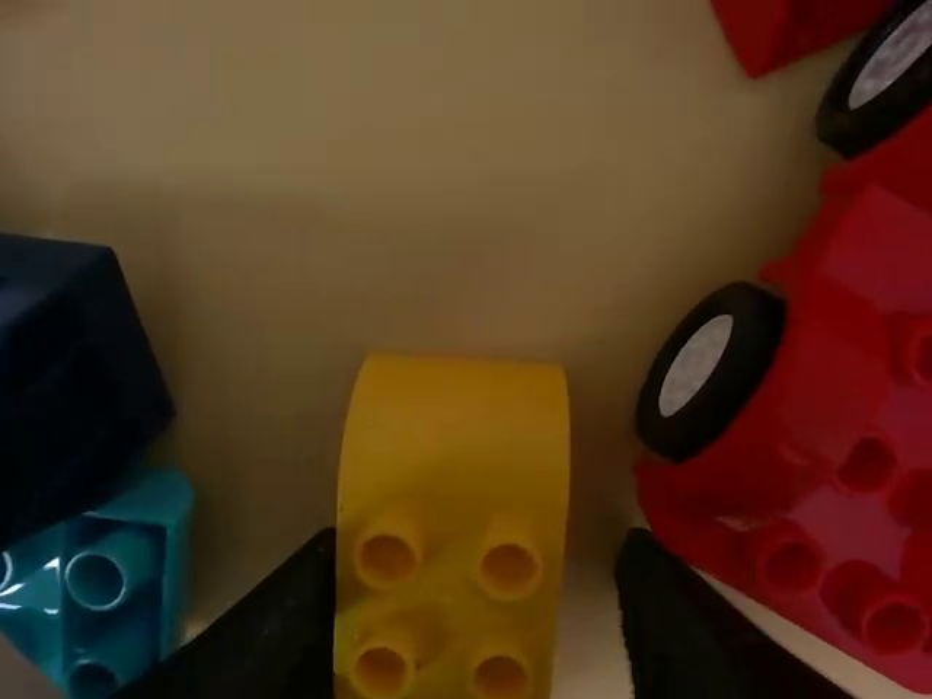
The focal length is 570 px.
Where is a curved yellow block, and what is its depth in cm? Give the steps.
Location: (455, 453)
Edges: (336, 525), (565, 530)
Size in the image = sqrt((565 - 336)^2 + (530 - 525)^2) = 229 px
True size: about 3.1 cm
Depth = focal length * true size / size in the image = 570 * 3.1 / 229 = 7.7 cm
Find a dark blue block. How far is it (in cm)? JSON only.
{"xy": [66, 379], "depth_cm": 7.4}
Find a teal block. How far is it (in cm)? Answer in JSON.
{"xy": [124, 570], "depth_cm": 8.0}
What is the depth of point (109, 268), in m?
0.079
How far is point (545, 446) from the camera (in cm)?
7.8
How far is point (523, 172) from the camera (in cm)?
9.1
